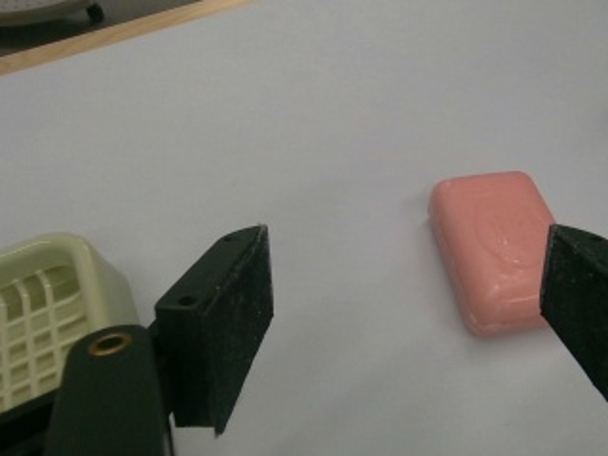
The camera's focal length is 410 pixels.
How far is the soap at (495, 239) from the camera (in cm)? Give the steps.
Actual span ≈ 7.6 cm
Endpoints: (482, 176), (514, 332)
Apparent span = √((514 − 482)² + (332 − 176)²) = 159 px
Depth = focal length × actual span ÷ apparent span = 410 × 7.6 ÷ 159 = 19.6 cm
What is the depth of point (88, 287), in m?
0.162
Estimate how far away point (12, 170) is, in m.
0.244
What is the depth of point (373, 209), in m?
0.228
